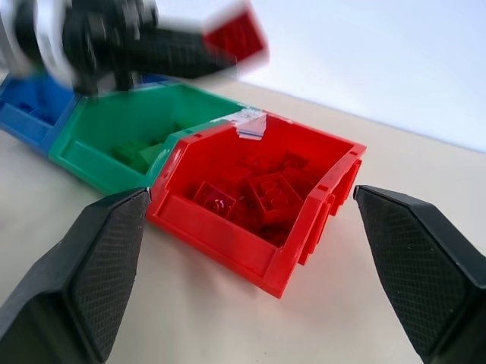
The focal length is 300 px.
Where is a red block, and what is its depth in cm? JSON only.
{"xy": [260, 240], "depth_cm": 19.8}
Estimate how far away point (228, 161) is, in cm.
29.2
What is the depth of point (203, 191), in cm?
25.0
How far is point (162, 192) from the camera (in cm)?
22.4
